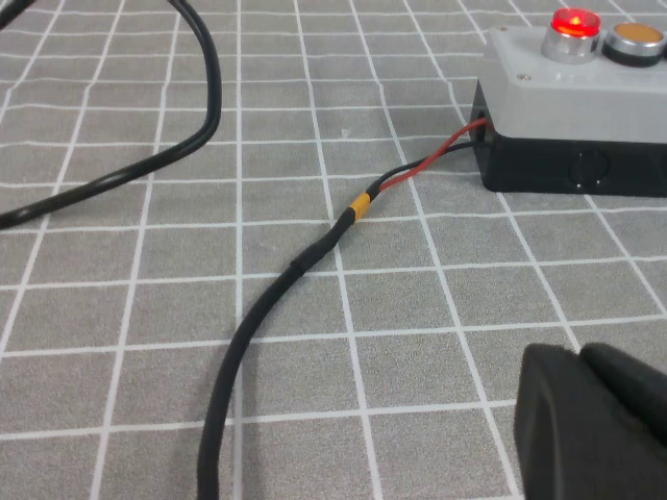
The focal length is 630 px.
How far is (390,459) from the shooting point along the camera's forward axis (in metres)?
0.233

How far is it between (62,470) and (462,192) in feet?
0.792

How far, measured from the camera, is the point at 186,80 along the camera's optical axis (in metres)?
0.447

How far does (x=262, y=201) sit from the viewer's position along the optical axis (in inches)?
13.64

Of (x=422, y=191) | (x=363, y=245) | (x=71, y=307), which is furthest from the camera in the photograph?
(x=422, y=191)

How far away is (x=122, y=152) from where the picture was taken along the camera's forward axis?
37.8 cm

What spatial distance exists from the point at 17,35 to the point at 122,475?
0.406m

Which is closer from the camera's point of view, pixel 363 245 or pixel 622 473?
pixel 622 473

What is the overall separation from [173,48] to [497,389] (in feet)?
1.189

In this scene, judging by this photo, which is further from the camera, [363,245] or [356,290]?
[363,245]

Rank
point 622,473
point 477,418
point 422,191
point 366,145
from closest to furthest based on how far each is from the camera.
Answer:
point 622,473 → point 477,418 → point 422,191 → point 366,145

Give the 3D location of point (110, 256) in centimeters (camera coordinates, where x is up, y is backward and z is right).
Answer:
(0.1, -31.2, -10.6)

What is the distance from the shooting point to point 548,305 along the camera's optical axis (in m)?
0.292

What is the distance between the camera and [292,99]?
42.9 centimetres

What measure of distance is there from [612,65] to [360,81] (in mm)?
176

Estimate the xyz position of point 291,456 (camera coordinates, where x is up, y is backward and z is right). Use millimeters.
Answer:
(-73, -234, -13)

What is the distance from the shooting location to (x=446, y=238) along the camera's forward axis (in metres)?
0.326

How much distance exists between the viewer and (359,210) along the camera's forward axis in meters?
0.329

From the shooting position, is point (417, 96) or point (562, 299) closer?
point (562, 299)

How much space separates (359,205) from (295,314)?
76 millimetres

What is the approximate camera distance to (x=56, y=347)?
10.63 inches

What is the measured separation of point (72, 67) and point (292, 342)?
0.305 metres

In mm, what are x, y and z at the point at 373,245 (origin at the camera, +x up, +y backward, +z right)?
(7, -321, 24)
